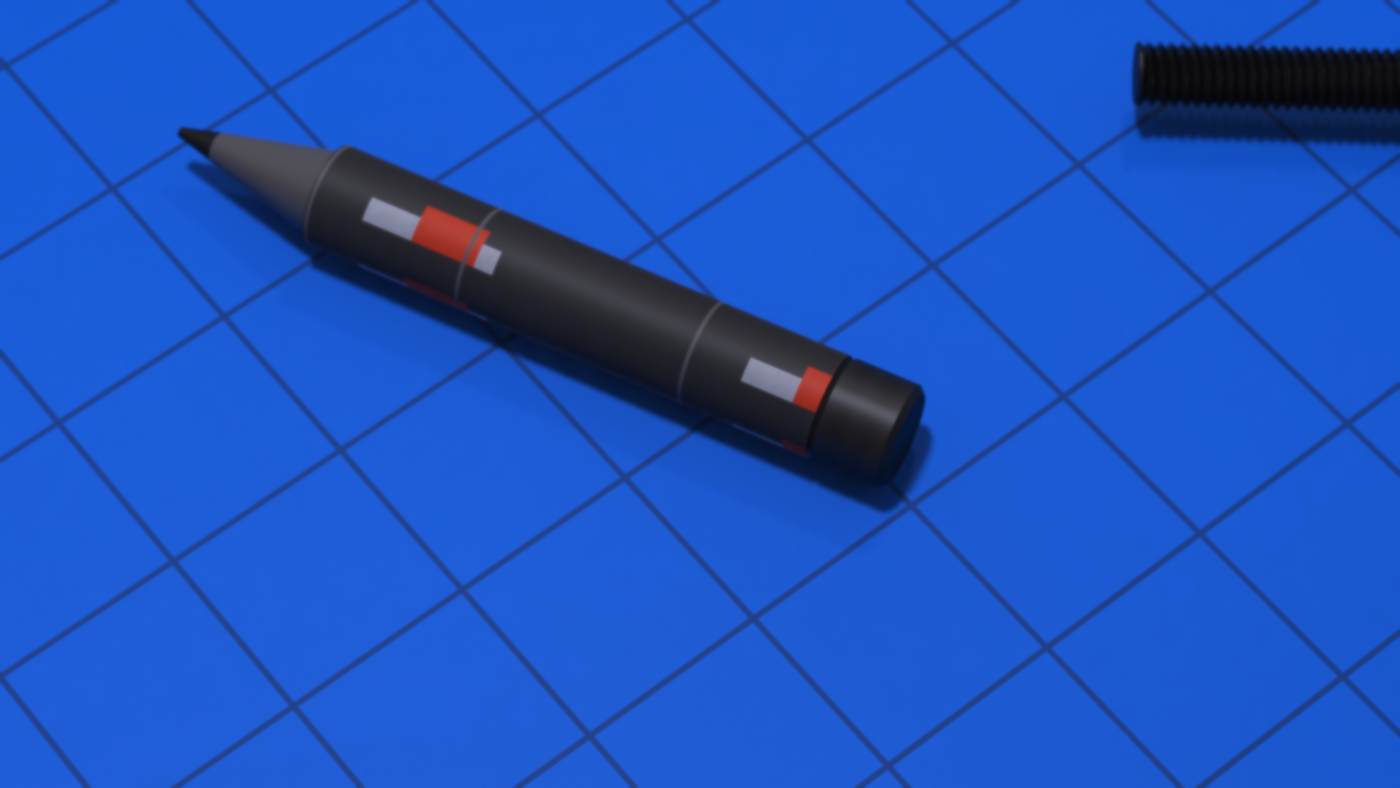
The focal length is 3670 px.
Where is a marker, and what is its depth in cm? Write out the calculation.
Pixel: (583, 302)
Opposite edges: (180, 129), (912, 442)
Span in pixels = sqrt((912 - 180)^2 + (442 - 129)^2) = 796 px
Actual span: about 11.9 cm
Depth = focal length * actual span / span in pixels = 3670 * 11.9 / 796 = 54.9 cm
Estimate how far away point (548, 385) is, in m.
0.53
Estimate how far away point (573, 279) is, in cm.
52.1
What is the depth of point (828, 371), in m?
0.51
